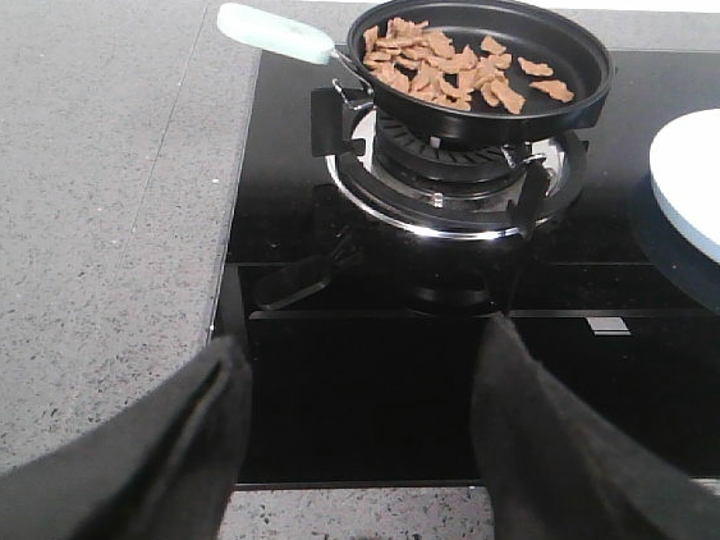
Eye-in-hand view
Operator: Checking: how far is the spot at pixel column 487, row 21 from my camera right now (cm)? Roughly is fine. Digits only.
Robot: 44
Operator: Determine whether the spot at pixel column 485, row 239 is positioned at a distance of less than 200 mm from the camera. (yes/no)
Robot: no
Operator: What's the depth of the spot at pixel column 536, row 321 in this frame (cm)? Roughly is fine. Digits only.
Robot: 35
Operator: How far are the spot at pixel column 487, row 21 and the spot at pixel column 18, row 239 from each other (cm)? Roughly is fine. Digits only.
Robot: 34
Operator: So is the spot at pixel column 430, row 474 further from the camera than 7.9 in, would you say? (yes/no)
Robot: yes
